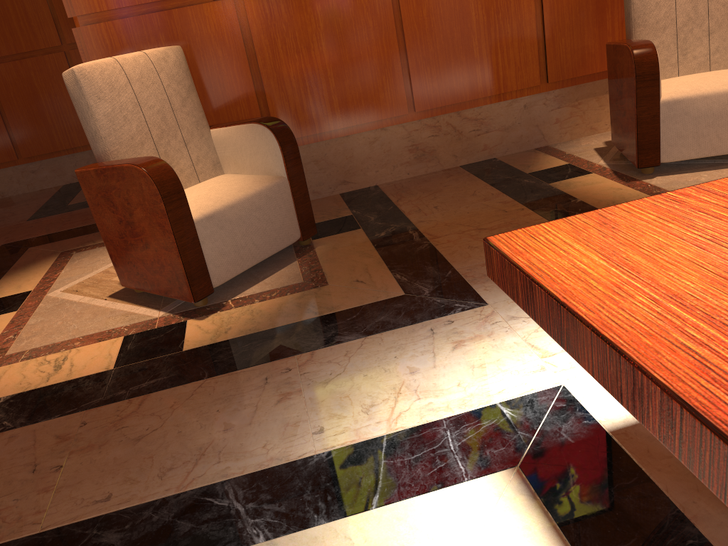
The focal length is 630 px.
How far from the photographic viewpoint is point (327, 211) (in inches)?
132

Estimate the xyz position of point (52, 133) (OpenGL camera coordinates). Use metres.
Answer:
(-2.58, 0.95, -5.21)

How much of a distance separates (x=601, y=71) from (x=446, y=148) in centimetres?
101

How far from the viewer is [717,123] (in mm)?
2823

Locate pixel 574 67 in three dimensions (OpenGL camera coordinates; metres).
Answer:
(1.21, 1.03, -3.62)

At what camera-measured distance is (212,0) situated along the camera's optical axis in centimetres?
315

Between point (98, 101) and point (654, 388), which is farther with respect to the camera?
point (98, 101)

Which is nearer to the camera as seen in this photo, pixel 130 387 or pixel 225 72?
pixel 130 387

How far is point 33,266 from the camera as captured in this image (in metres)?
3.39

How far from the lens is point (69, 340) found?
7.92ft

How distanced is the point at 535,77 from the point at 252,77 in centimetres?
159

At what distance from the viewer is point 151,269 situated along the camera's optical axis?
2.51m

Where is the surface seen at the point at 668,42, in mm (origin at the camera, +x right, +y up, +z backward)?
(1500, 1012, -3101)

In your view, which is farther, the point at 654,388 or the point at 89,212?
the point at 89,212

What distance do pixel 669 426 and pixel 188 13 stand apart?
3.03 metres

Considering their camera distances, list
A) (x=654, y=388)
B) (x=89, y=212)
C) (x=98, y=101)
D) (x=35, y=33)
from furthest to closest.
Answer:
1. (x=35, y=33)
2. (x=89, y=212)
3. (x=98, y=101)
4. (x=654, y=388)

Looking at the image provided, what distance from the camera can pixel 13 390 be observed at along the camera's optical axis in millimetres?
2122

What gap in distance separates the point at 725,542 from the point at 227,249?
1.90 meters

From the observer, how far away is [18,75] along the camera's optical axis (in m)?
5.02

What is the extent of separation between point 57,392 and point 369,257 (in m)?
1.26

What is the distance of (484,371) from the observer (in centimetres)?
174

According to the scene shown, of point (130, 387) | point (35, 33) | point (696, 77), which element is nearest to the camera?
point (130, 387)

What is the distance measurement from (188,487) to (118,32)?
7.90 ft
